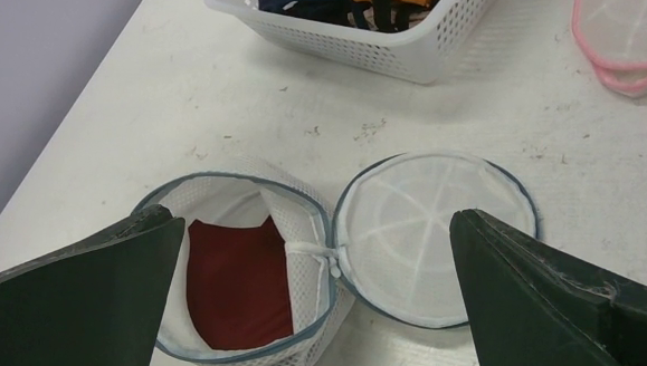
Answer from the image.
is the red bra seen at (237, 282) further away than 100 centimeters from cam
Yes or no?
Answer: No
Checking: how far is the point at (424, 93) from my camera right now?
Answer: Approx. 50.5 centimeters
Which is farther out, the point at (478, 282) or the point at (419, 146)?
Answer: The point at (419, 146)
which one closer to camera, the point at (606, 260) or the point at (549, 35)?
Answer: The point at (606, 260)
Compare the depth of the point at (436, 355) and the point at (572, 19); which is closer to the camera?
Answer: The point at (436, 355)
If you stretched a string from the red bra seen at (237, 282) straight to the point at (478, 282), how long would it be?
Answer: Approx. 30.7 centimeters
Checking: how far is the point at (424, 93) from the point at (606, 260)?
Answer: Approx. 23.8 centimeters
